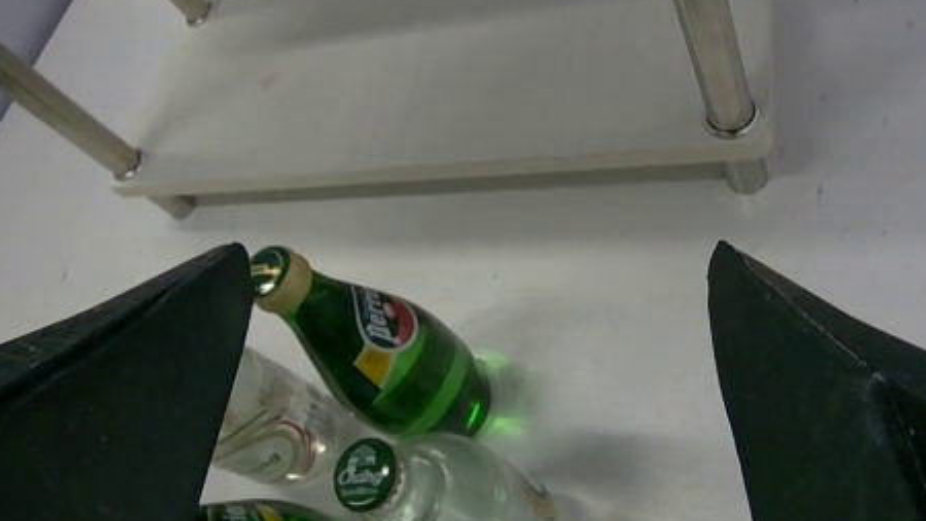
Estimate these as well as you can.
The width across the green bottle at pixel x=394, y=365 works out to two inches.
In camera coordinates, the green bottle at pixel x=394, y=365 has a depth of sixteen inches.
